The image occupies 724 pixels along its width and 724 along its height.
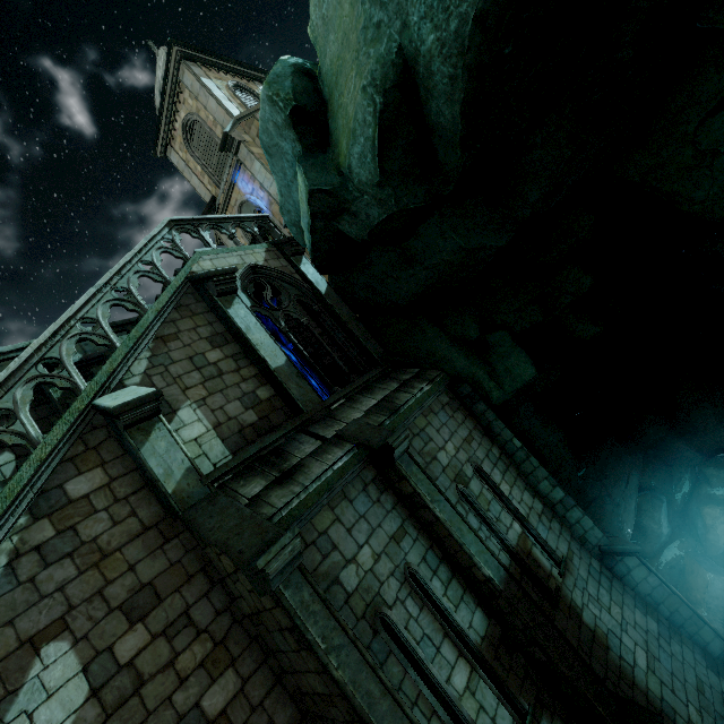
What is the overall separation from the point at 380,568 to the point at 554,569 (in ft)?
16.0

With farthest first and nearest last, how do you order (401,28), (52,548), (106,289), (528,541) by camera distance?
(528,541), (106,289), (52,548), (401,28)

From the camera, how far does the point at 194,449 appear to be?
6793 millimetres

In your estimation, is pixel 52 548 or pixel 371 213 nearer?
pixel 52 548

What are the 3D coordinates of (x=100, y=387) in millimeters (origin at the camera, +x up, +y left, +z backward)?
(-449, 4615, -6379)

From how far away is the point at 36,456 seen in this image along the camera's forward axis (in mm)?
5367

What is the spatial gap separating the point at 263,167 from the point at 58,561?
1549 centimetres

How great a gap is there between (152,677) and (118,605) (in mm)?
1025

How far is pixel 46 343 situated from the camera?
21.0 feet

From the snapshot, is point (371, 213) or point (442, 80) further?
point (371, 213)

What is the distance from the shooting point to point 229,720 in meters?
4.96

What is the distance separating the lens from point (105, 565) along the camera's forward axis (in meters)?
5.22

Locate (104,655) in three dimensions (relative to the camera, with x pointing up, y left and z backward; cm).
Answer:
(-382, 335, -471)

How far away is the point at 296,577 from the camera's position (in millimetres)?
4980

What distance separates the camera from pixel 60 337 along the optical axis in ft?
21.6

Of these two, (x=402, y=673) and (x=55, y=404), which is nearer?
(x=402, y=673)

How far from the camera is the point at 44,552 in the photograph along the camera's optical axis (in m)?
4.98

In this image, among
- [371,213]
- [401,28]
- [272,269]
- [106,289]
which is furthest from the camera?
[272,269]

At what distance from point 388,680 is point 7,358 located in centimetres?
980

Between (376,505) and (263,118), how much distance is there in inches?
301

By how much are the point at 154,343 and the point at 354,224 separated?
4.85 m

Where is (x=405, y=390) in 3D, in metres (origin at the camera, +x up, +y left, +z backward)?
(-0.74, -1.12, -9.31)

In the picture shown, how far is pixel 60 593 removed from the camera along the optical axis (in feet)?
15.8
